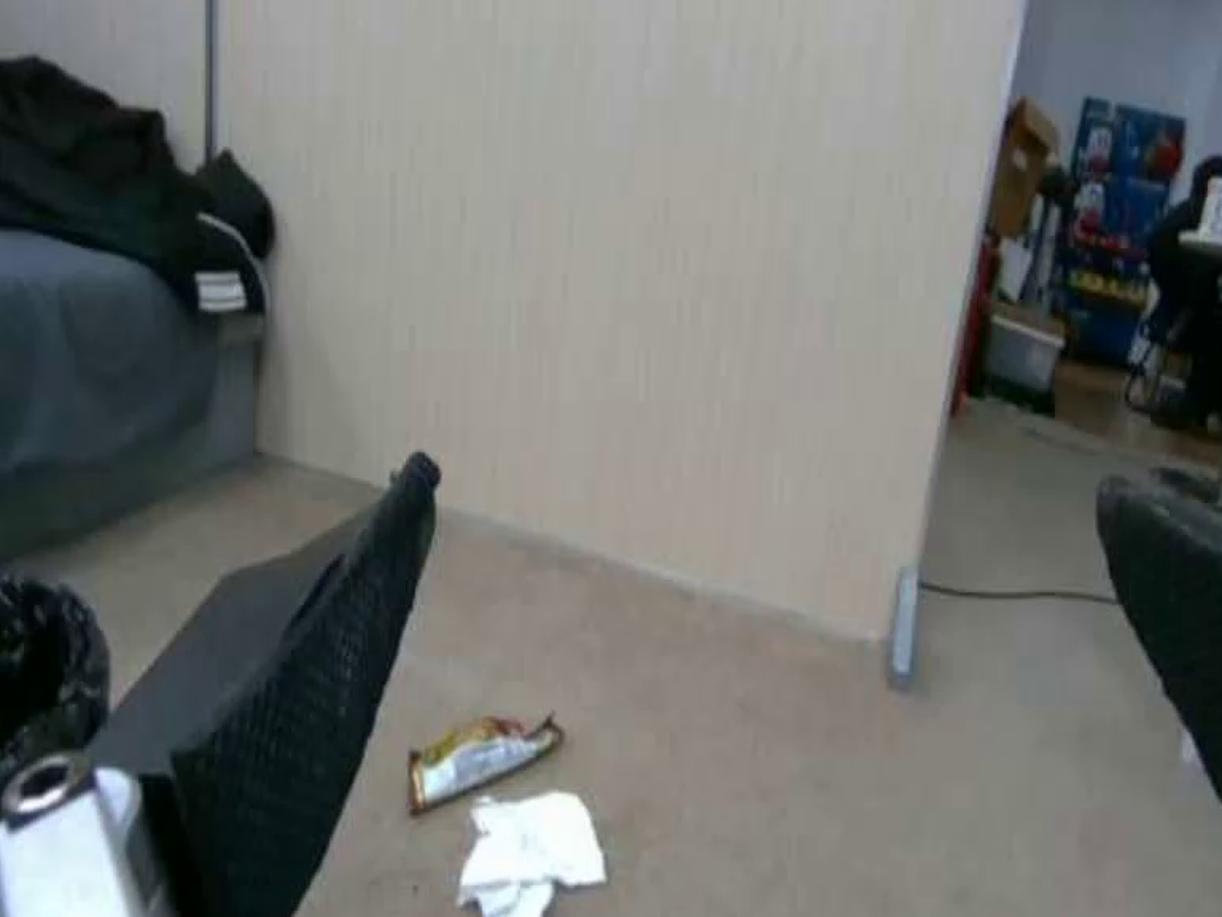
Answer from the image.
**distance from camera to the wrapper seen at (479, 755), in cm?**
About 84.4 centimeters.

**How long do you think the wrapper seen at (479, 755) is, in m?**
About 0.182 meters, I think.

